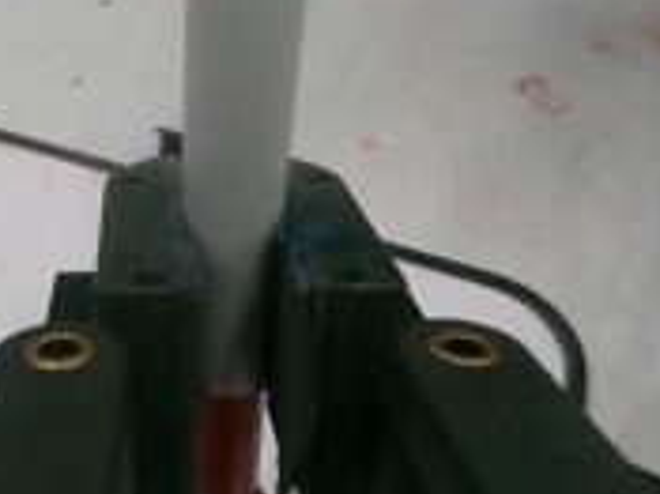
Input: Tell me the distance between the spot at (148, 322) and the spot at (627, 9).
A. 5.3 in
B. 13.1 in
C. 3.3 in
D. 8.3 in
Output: D.
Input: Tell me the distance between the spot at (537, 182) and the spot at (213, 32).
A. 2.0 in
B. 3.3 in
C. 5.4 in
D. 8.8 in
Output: C.
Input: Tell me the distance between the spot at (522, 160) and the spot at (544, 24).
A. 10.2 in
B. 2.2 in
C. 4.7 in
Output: B.
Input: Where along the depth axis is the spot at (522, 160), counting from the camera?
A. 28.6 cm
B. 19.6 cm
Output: B.
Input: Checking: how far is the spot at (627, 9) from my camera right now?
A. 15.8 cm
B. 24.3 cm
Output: B.
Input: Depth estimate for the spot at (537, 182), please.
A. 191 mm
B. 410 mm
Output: A.
